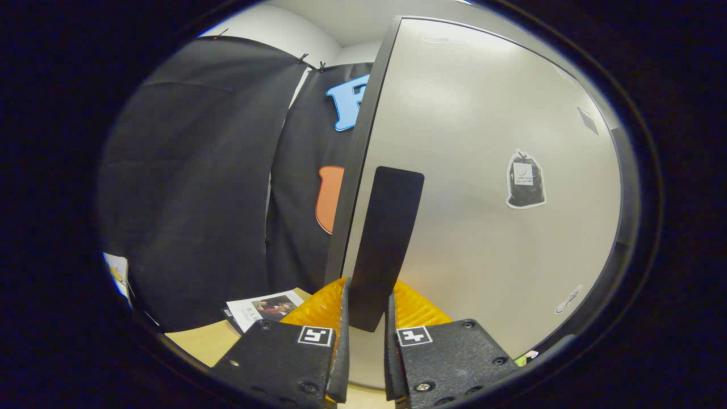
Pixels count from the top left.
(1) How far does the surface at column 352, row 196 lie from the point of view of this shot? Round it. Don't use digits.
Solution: Sixteen centimetres
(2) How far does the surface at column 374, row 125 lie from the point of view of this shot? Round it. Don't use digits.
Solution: Fifteen centimetres
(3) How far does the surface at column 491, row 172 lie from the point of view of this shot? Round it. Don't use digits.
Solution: Eleven centimetres
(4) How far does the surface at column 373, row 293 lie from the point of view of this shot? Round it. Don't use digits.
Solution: Eleven centimetres
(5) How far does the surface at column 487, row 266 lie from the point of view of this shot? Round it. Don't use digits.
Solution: Twelve centimetres
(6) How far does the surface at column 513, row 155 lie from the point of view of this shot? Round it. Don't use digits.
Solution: Ten centimetres
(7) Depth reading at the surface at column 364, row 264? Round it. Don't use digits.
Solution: Eleven centimetres
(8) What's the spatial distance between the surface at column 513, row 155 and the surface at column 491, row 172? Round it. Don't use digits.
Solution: Three centimetres
